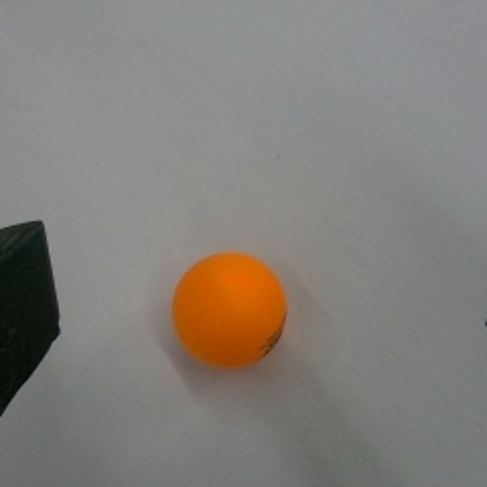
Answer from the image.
Measure the width of the orange ball from the image.
A) 0.02 m
B) 0.01 m
C) 0.04 m
D) 0.08 m
Answer: C
